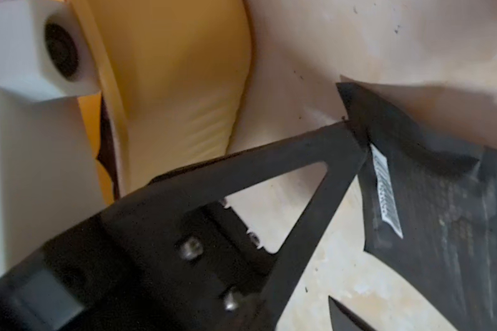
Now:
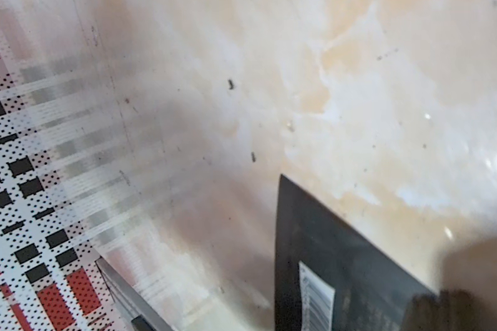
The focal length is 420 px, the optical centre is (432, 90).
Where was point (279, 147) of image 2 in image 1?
[313, 282]
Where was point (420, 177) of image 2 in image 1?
[358, 282]
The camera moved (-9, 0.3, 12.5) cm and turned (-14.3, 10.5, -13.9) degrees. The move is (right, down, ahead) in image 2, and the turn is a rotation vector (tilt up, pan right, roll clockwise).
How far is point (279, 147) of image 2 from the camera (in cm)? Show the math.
Same point in image 1: (313, 282)
Lens distortion: small, but non-square pixels can throw off triangulation
Estimated depth ≈ 13.0 cm
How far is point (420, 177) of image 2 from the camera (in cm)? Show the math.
Same point in image 1: (358, 282)
Lens distortion: small, but non-square pixels can throw off triangulation
Estimated depth ≈ 9.3 cm
